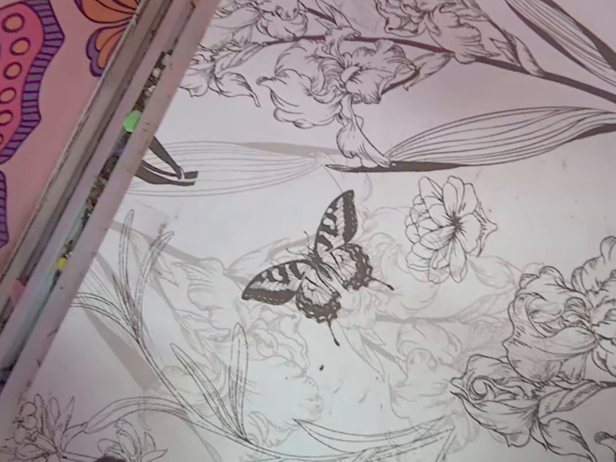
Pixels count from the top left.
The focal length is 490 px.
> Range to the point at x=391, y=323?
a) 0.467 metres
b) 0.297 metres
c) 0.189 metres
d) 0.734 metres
b
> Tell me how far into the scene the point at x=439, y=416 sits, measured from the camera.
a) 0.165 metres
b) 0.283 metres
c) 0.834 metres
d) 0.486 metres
b
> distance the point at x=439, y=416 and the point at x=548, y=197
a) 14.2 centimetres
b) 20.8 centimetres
a
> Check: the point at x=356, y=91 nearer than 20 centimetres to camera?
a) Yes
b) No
b
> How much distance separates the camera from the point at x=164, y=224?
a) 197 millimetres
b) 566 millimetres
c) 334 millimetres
c
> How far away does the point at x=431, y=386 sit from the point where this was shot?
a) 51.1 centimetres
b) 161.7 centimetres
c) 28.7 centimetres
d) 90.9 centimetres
c
